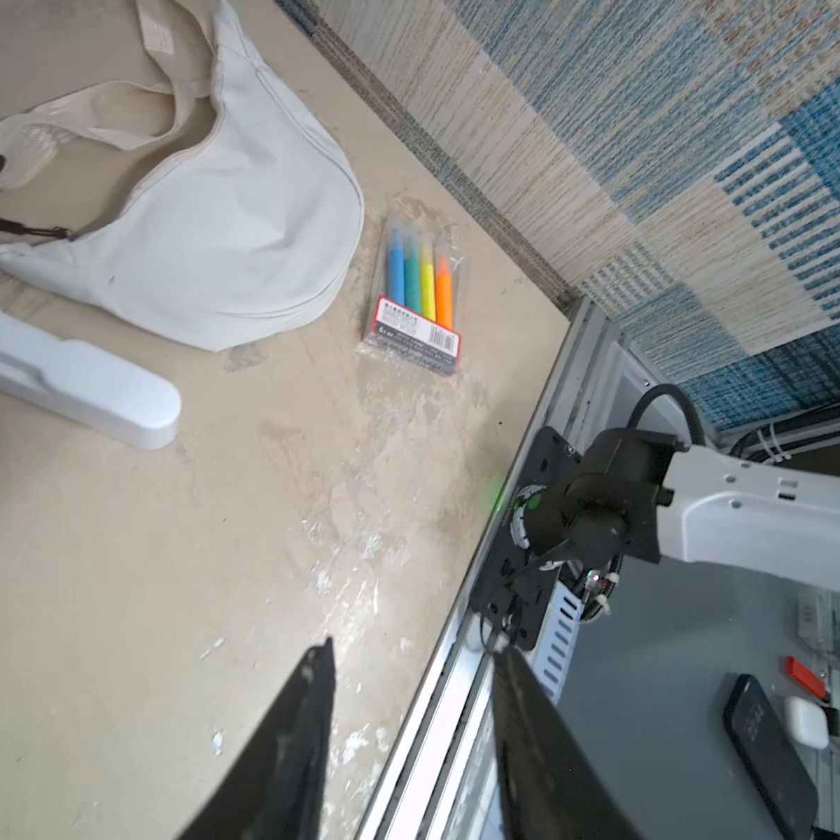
How much lateral travel brings the tool tip in line with the strap at (8, 152)? Tell me briefly. Answer: About 274 mm to the left, I think.
Robot, how far forward along the tool axis is the strap at (8, 152) from your fingertips? Tell me briefly. Answer: Approx. 291 mm.
From the camera's perspective on the wrist, up or down to point at the strap at (8, 152)? Tell me briefly. Answer: Up, in the camera frame.
